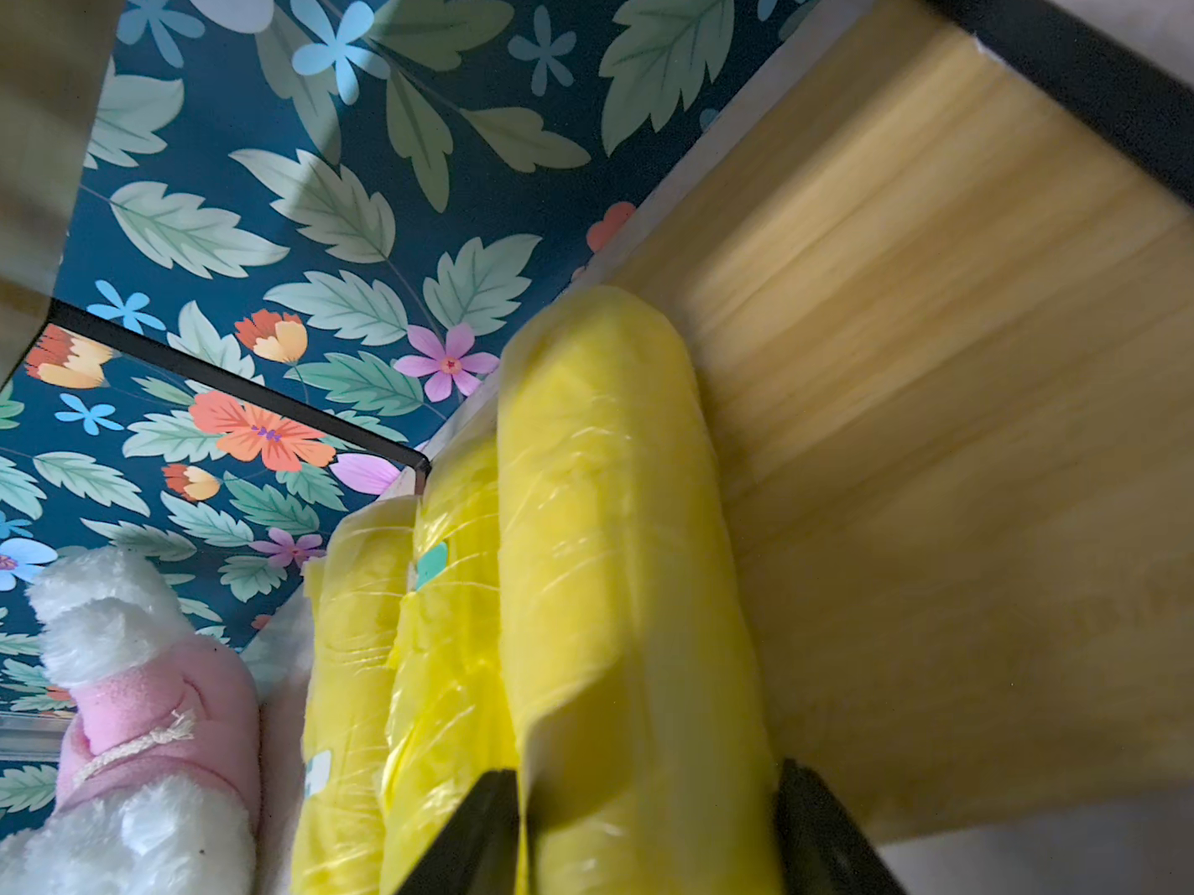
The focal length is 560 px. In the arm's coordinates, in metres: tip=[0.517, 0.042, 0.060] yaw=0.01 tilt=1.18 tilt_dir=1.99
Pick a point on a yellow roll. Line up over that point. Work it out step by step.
Yellow roll: pixel (617, 556)
Spot straight below the gripper: (659, 804)
Offset right in the picture ≈ 0.001 m
Offset up in the picture ≈ 0.037 m
Picture right, in the arm's axes = (cos(yaw), sin(yaw)) = (cos(0.01), sin(0.01)) = (1.000, 0.010)
Picture up, in the arm's axes = (-sin(yaw), cos(yaw)) = (-0.010, 1.000)
Move = offset right * picture right + offset up * picture up = 0.001 * (1.000, 0.010) + 0.037 * (-0.010, 1.000) = (0.001, 0.037) m
New position = tip + move = (0.517, 0.042) + (0.001, 0.037) = (0.518, 0.079) m
Length of the move = sqrt(0.001^2 + 0.037^2) = 0.037 m
Lined up to begin with (within 0.02 m)? 0.037 >= 0.02, so no
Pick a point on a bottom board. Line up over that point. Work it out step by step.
Bottom board: pixel (1019, 467)
Spot straight below the gripper: (659, 804)
Offset right in the picture ≈ 0.061 m
Offset up in the picture ≈ 0.050 m
Picture right, in the arm's axes = (cos(yaw), sin(yaw)) = (cos(0.01), sin(0.01)) = (1.000, 0.010)
Picture up, in the arm's axes = (-sin(yaw), cos(yaw)) = (-0.010, 1.000)
Move = offset right * picture right + offset up * picture up = 0.061 * (1.000, 0.010) + 0.050 * (-0.010, 1.000) = (0.060, 0.051) m
New position = tip + move = (0.517, 0.042) + (0.060, 0.051) = (0.577, 0.093) m
Length of the move = sqrt(0.060^2 + 0.051^2) = 0.079 m
Lined up to begin with (within 0.02 m)? 0.079 >= 0.02, so no
